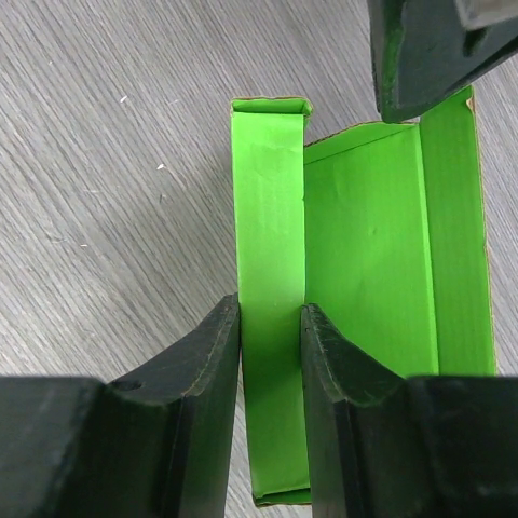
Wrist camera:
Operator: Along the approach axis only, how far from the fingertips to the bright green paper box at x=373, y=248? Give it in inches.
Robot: 1.1
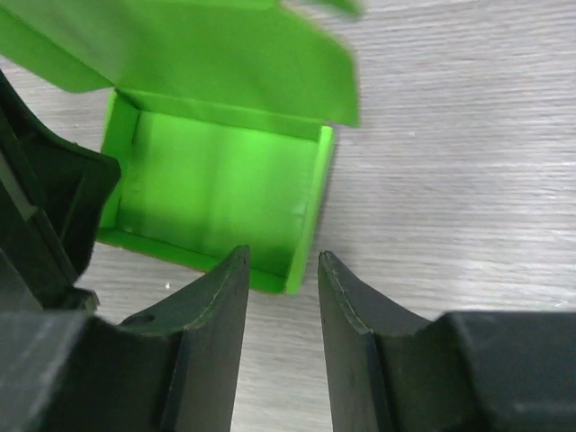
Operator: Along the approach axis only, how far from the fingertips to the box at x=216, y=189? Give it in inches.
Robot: 2.2
